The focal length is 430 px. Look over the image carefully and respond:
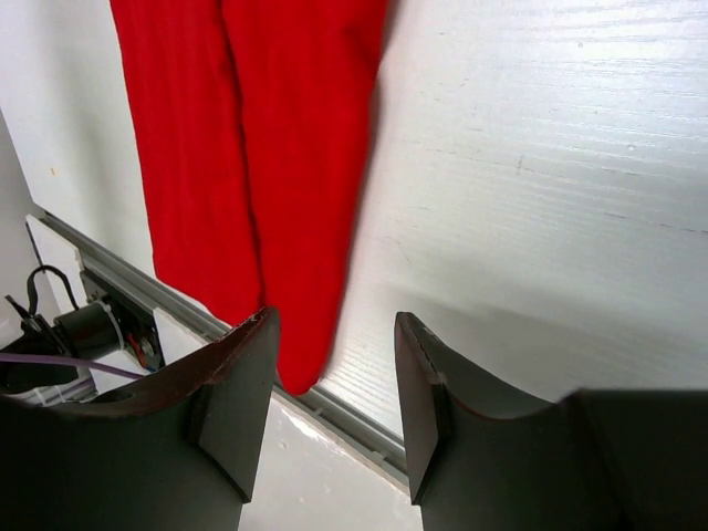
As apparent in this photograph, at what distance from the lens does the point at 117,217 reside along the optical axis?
1.396 ft

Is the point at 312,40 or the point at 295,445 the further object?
the point at 295,445

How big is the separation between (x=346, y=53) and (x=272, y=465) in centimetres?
33.4

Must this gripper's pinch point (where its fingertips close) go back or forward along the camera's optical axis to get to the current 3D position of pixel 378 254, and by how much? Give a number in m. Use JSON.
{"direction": "forward", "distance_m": 0.062}

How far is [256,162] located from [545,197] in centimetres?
15.7

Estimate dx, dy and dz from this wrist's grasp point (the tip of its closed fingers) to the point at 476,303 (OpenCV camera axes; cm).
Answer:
(5.8, -0.3, 3.5)

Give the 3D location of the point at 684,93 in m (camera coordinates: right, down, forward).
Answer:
(0.090, -0.049, 0.116)

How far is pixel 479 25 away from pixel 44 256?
0.737 metres

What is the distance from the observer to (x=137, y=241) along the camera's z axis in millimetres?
414

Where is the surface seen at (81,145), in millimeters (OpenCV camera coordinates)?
(-269, -125, 422)

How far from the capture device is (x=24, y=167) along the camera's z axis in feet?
1.934

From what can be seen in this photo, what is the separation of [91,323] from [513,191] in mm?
485

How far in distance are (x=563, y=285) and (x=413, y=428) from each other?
3.40 inches

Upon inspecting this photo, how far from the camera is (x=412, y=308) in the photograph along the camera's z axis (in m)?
0.210

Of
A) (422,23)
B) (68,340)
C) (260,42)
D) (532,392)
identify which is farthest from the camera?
(68,340)

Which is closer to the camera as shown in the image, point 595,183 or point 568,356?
point 595,183

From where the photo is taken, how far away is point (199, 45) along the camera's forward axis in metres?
0.234

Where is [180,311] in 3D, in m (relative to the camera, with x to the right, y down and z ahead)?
(-0.164, 0.037, 0.408)

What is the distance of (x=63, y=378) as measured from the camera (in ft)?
1.466

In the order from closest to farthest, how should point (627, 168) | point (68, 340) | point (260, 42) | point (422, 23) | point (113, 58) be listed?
point (627, 168) → point (422, 23) → point (260, 42) → point (113, 58) → point (68, 340)

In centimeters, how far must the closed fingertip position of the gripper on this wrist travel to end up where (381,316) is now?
8.0

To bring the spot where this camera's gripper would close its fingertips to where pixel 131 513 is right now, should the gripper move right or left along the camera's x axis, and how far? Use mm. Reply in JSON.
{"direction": "left", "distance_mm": 24}

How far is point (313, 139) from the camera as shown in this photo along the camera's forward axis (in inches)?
8.17

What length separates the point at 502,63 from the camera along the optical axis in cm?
14.4

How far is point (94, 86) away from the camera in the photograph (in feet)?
1.170

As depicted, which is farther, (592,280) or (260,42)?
(260,42)
